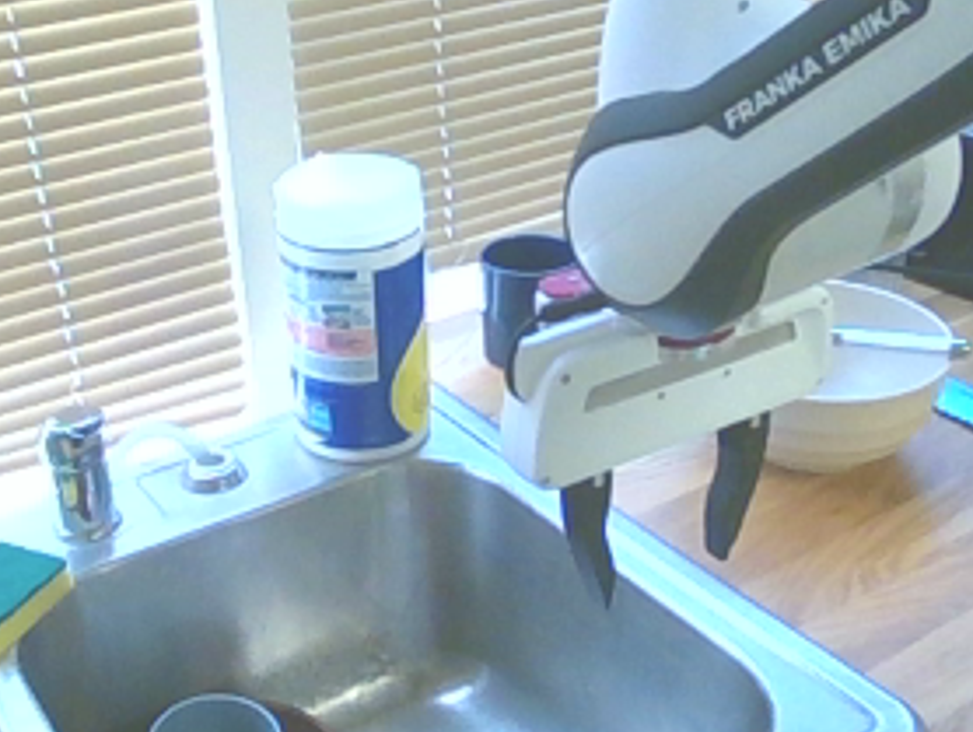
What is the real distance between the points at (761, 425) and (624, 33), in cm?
25.5
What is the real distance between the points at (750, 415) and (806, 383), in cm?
3.6
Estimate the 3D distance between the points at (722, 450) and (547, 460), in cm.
14.2
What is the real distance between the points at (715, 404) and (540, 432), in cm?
11.3
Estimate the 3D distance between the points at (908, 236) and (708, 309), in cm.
11.3
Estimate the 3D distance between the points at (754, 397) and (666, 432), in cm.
6.0
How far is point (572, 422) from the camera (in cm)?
68.2
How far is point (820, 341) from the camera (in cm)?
74.9
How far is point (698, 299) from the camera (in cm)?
52.6
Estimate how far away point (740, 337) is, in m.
0.72
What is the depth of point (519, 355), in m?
0.67
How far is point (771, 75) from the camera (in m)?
0.48
